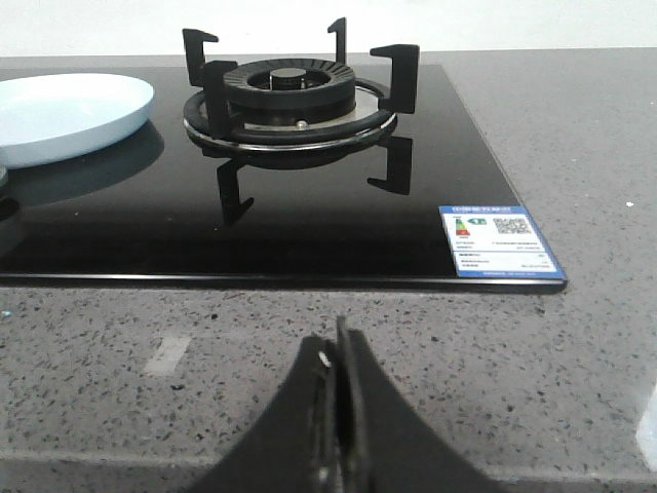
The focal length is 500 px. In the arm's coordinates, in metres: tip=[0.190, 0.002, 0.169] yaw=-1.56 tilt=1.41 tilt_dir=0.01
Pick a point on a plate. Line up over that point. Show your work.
Plate: pixel (58, 117)
Where the gripper would land: below the image
Offset right in the image ≈ -0.231 m
Offset up in the image ≈ 0.339 m
Image right, in the arm's axes = (cos(yaw), sin(yaw)) = (cos(-1.56), sin(-1.56)) = (0.011, -1.000)
Image up, in the arm's axes = (-sin(yaw), cos(yaw)) = (1.000, 0.011)
Move = offset right × image right + offset up × image up = -0.231 × (0.011, -1.000) + 0.339 × (1.000, 0.011) = (0.336, 0.235) m
Target = tip + move = (0.190, 0.002) + (0.336, 0.235) = (0.526, 0.237) m
Length of the move = √(0.336² + 0.235²) = 0.410 m
Lined up to begin with (within 0.02 m)? 0.410 ≥ 0.02, so no
